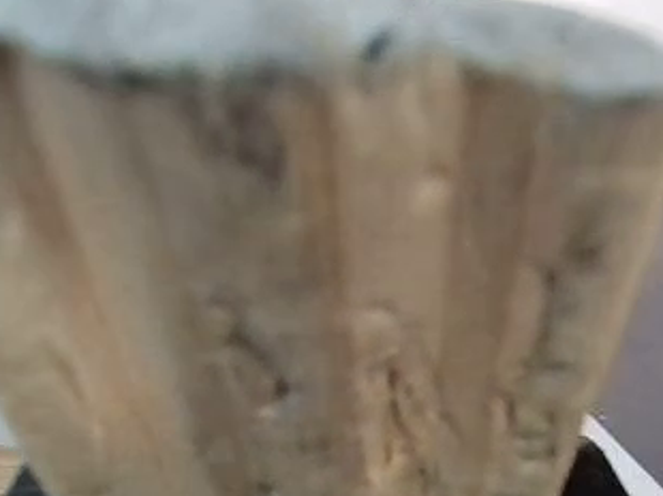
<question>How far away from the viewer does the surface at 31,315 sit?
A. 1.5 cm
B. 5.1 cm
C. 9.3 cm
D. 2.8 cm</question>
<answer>B</answer>
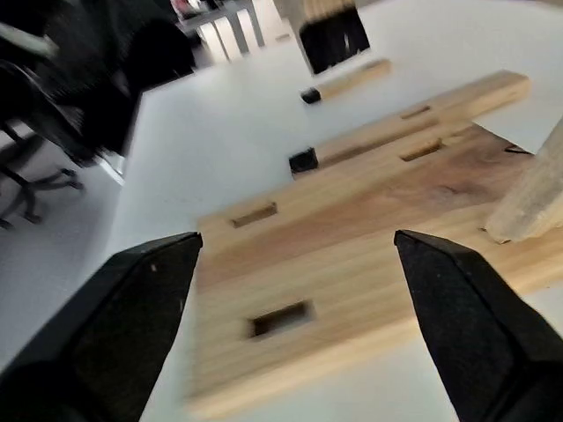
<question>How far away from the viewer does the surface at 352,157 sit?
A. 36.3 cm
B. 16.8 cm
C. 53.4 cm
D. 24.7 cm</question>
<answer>D</answer>
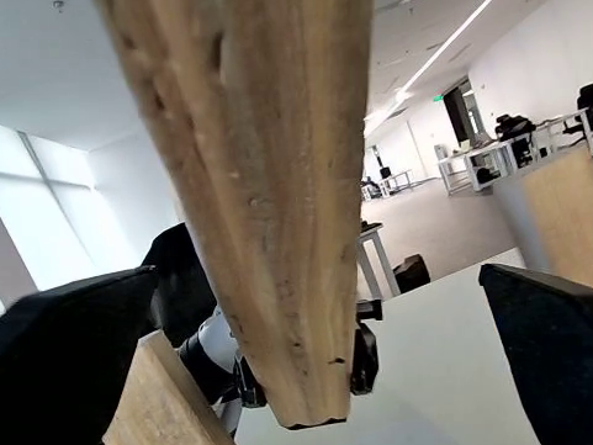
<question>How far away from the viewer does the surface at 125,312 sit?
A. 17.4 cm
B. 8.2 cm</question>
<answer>B</answer>
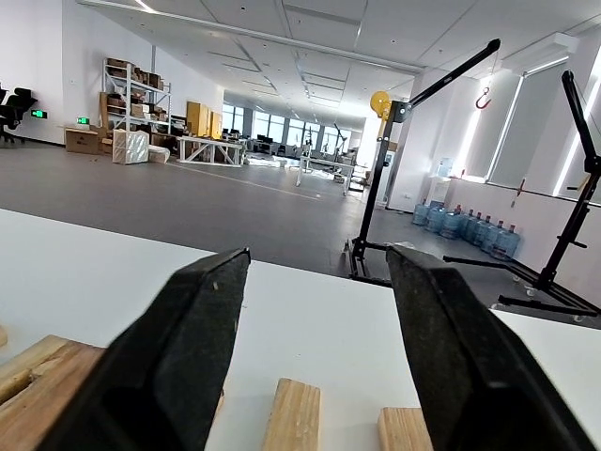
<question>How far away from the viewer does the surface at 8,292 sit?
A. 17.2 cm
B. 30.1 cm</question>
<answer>B</answer>
